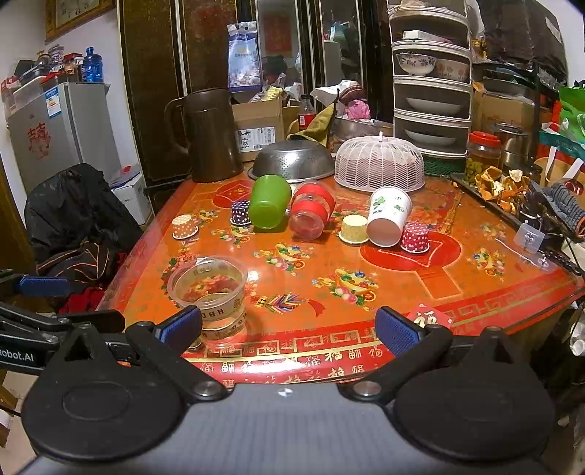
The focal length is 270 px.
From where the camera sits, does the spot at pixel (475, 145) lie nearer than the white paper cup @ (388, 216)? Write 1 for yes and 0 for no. 0
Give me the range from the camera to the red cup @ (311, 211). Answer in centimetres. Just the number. 39.0
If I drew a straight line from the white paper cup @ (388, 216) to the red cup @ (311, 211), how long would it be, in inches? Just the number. 4.3
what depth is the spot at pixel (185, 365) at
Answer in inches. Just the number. 2.5
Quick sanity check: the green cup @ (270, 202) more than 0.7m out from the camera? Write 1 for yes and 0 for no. 0
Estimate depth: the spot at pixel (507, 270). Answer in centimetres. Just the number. 30.9
